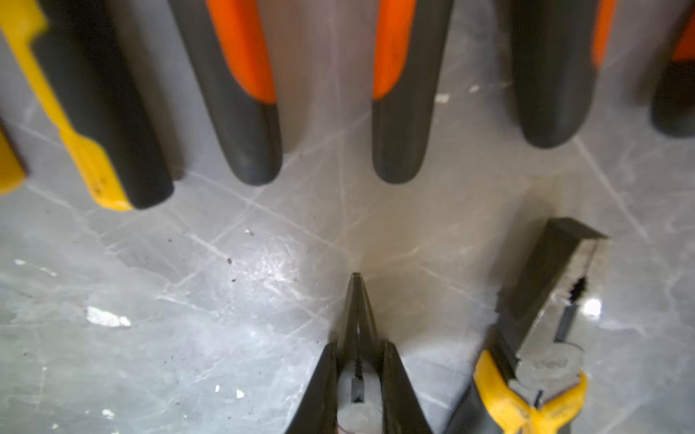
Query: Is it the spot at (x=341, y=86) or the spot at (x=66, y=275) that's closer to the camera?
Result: the spot at (x=341, y=86)
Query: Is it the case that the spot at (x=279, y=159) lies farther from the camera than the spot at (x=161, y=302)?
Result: no
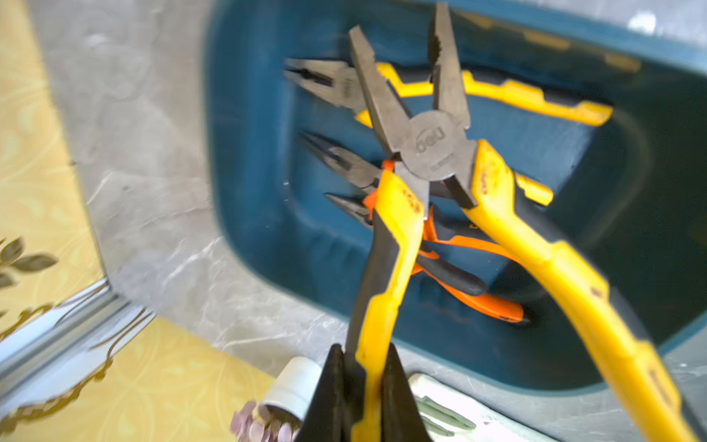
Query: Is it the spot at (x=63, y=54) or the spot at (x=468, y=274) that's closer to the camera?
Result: the spot at (x=468, y=274)
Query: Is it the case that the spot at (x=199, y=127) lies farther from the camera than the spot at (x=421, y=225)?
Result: yes
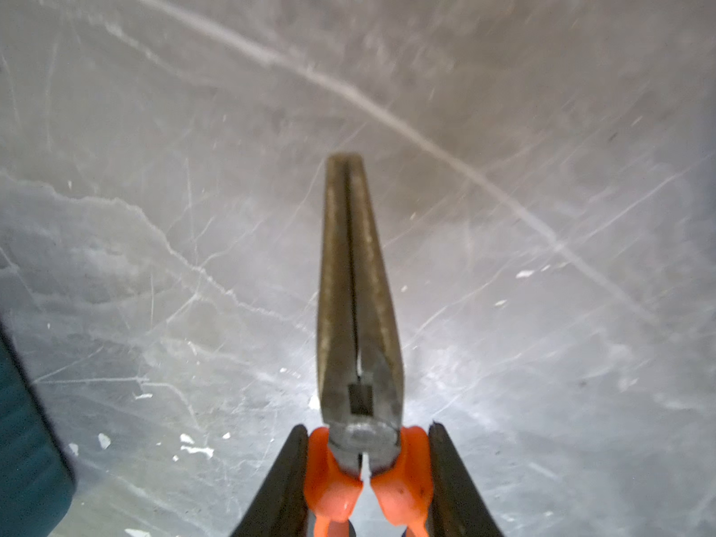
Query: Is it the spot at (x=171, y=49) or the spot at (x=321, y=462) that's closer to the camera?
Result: the spot at (x=321, y=462)
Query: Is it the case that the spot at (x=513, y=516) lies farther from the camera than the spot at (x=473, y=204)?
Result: yes
